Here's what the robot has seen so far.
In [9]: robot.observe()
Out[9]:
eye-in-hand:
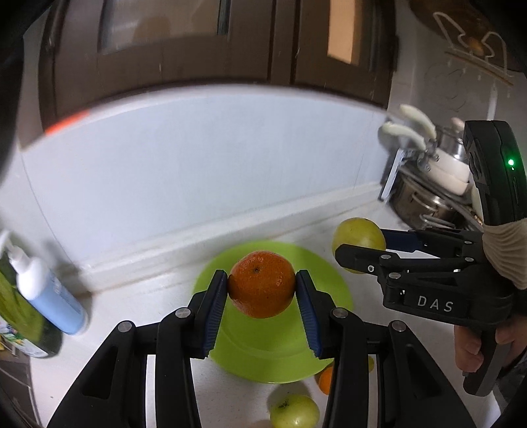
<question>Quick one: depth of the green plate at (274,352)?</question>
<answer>Roughly 21.1 cm.</answer>
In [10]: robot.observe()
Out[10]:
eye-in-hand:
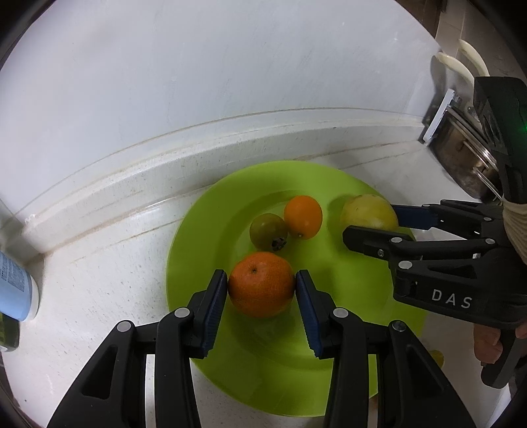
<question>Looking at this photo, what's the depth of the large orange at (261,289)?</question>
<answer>Roughly 10.2 cm.</answer>
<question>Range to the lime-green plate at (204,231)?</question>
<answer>Roughly 15.2 cm.</answer>
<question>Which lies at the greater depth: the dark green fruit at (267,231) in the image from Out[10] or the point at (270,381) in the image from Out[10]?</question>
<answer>The dark green fruit at (267,231) in the image from Out[10].</answer>
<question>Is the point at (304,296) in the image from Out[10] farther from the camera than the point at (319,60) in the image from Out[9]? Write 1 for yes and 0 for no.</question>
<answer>0</answer>
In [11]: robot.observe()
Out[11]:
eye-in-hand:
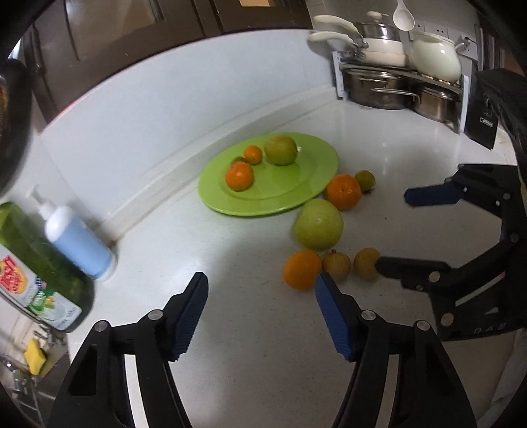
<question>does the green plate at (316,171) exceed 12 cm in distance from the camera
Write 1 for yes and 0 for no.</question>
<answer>1</answer>
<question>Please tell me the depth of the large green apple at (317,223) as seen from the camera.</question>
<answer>Roughly 17.6 cm.</answer>
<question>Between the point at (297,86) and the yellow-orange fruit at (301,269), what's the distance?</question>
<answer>Roughly 48.8 cm.</answer>
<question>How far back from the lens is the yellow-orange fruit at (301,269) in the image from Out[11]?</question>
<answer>Roughly 16.6 cm.</answer>
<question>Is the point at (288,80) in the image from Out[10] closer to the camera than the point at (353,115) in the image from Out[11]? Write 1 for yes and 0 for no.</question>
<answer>1</answer>
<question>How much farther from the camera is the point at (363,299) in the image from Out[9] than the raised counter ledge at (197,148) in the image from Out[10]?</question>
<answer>11.1 cm.</answer>
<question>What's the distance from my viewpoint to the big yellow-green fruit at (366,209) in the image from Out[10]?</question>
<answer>Roughly 13.5 cm.</answer>
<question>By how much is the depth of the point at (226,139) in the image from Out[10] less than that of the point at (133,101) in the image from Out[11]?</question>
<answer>6.0 cm.</answer>
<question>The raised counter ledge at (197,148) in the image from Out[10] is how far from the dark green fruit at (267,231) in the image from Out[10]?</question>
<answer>Roughly 9.8 cm.</answer>
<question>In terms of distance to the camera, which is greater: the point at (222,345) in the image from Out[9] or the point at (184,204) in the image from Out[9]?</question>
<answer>The point at (184,204) in the image from Out[9].</answer>
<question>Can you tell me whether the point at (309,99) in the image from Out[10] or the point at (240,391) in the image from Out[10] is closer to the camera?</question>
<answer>The point at (240,391) in the image from Out[10].</answer>
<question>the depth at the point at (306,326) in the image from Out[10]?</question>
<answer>Roughly 8.0 cm.</answer>
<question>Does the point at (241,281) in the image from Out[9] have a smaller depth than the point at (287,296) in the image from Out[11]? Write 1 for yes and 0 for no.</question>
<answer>1</answer>
